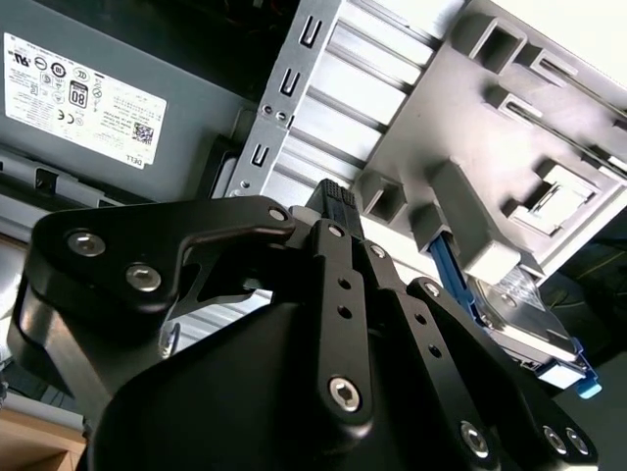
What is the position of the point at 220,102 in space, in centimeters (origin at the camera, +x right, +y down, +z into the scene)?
(-4.5, -6.5, 19.1)

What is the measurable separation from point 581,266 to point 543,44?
54.78 inches

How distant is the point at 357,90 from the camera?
1.103ft

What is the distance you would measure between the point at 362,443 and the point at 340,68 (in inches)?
12.42

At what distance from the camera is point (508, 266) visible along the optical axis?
0.827 feet

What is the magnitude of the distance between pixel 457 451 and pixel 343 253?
0.061m

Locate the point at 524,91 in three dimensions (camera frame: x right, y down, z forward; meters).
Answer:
(0.179, -0.120, 0.324)

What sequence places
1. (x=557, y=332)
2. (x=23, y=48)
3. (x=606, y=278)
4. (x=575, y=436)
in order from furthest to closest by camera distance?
(x=606, y=278)
(x=557, y=332)
(x=23, y=48)
(x=575, y=436)

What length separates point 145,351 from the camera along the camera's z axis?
0.071 meters

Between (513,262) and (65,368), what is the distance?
253 millimetres

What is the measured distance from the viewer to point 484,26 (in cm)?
27.4

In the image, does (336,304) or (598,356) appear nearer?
(336,304)

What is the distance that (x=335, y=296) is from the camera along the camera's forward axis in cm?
8.8

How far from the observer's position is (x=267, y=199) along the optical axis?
12.2 cm

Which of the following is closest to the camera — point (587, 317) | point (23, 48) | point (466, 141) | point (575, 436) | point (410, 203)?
point (575, 436)

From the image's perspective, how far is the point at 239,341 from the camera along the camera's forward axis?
0.073m

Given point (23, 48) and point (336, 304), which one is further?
point (23, 48)

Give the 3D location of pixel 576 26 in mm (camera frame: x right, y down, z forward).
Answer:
(207, -163, 301)

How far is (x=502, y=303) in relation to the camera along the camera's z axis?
29.8 centimetres

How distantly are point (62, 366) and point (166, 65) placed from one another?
15.5 cm

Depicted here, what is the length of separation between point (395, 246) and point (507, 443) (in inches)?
13.53

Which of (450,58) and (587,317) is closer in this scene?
(450,58)

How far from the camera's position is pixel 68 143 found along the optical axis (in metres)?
0.207
